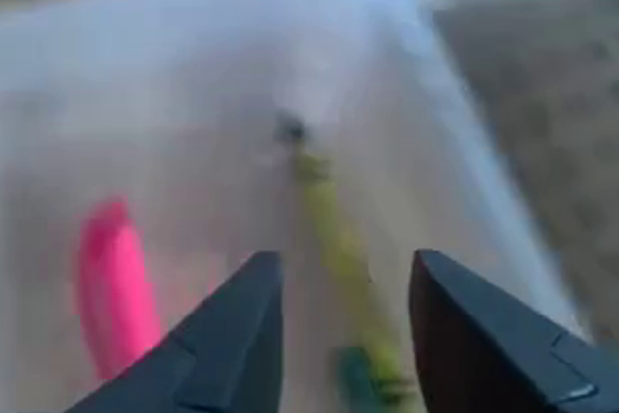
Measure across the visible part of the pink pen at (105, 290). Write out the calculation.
Actual size ~ 1.9 cm
Edges: (76, 297), (150, 280)
Size in pixels = sqrt((150 - 76)**2 + (297 - 280)**2) = 76 px
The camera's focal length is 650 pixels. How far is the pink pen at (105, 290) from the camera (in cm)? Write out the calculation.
Depth = focal length * actual size / size in pixels = 650 * 1.9 / 76 = 16.2 cm
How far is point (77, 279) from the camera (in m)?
0.170
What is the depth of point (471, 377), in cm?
7.6
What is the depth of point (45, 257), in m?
0.173
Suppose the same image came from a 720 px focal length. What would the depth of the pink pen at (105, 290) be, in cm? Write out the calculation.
Depth = focal length * actual size / size in pixels = 720 * 1.9 / 76 = 18.0 cm
